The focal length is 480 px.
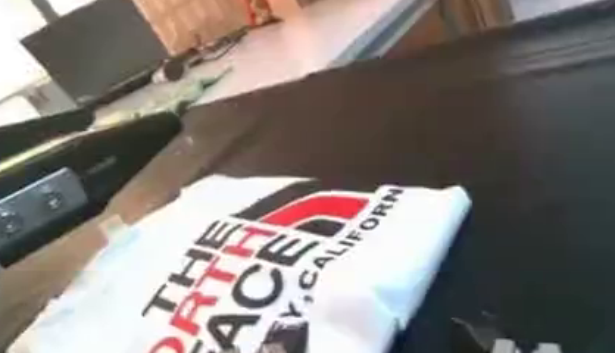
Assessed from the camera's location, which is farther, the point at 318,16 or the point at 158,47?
the point at 158,47

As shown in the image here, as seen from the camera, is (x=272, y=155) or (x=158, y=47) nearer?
(x=272, y=155)

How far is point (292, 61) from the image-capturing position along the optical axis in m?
0.882

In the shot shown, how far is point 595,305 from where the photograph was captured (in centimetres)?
19.1

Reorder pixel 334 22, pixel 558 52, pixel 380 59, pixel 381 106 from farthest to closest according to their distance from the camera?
pixel 334 22
pixel 380 59
pixel 381 106
pixel 558 52

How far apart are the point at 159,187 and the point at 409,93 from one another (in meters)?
0.339

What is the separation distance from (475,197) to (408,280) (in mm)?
96

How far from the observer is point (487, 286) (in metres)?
0.231

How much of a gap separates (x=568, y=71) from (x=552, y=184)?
0.495 feet

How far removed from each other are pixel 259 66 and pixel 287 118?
0.398m

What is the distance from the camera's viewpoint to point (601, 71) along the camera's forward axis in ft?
1.140

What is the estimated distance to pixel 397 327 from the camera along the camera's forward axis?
0.711 feet

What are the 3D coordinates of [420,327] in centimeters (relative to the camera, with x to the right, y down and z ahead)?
(5.6, 7.5, 23.1)

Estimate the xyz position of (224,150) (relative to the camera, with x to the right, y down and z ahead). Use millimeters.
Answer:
(-104, -31, 633)

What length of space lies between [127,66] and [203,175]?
3.822 feet

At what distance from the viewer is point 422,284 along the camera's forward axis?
9.19 inches

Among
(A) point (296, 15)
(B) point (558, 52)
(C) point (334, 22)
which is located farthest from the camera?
(A) point (296, 15)

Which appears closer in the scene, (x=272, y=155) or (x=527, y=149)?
(x=527, y=149)

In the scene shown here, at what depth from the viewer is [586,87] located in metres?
0.339

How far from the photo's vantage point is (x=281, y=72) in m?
0.841

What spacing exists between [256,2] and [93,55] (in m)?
0.574

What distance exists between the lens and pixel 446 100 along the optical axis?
1.435 ft

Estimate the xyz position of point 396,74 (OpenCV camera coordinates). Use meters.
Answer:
(0.104, -0.118, 0.561)
